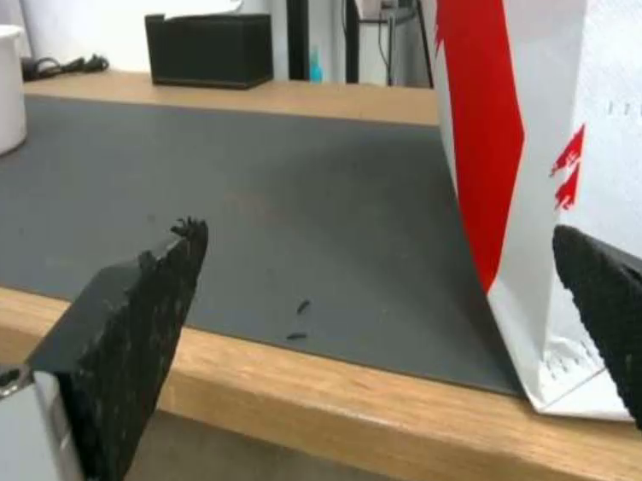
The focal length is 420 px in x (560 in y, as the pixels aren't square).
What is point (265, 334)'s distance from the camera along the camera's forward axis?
23.2 centimetres

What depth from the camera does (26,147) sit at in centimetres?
49.7

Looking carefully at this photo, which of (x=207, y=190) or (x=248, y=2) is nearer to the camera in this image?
(x=207, y=190)

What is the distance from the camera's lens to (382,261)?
0.282 m

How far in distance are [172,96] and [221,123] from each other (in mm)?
211

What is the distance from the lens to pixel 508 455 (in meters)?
0.172

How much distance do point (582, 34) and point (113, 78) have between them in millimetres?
914

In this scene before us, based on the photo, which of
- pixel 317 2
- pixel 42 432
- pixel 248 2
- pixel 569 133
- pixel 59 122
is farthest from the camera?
pixel 317 2

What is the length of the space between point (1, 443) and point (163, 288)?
41mm

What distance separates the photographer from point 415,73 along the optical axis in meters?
2.811

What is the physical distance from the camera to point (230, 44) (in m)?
0.746

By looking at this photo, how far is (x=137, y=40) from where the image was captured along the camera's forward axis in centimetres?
93.9

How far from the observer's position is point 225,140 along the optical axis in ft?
1.651

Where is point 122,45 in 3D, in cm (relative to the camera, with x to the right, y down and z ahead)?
(-44.5, -33.0, 95.4)

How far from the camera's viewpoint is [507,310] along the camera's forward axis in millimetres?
212

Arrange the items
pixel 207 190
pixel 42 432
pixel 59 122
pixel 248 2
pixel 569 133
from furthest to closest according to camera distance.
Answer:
pixel 248 2 → pixel 59 122 → pixel 207 190 → pixel 569 133 → pixel 42 432

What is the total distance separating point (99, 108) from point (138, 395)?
25.98 inches

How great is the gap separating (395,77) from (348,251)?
6.333ft

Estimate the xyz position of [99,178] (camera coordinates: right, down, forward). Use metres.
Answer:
(-0.213, -0.045, 0.411)

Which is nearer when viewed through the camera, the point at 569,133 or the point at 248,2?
the point at 569,133

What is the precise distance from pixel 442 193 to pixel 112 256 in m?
0.265

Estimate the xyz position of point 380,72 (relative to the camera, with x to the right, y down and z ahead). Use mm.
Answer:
(275, -589, 1913)

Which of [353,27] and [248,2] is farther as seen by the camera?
[353,27]
